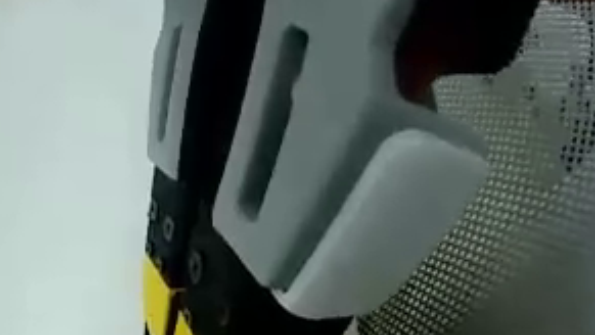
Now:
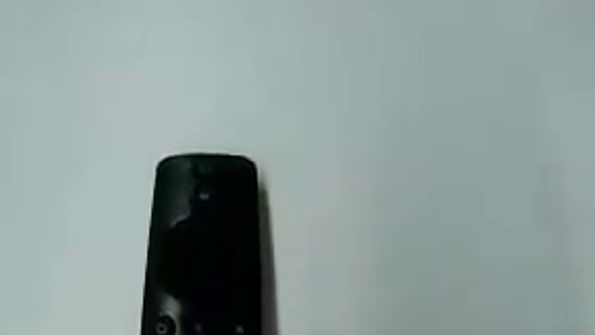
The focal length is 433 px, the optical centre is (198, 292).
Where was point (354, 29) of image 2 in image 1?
out of view
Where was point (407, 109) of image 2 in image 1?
out of view
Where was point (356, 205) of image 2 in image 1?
out of view
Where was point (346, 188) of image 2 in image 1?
out of view
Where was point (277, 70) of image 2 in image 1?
out of view
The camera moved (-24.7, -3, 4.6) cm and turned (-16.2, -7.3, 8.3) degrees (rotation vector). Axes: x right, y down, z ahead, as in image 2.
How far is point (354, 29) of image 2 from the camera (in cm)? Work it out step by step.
Same point in image 1: out of view, so can't triangulate
Depth ≈ 17.8 cm
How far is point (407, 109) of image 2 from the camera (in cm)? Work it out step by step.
Same point in image 1: out of view, so can't triangulate
Depth ≈ 16.2 cm
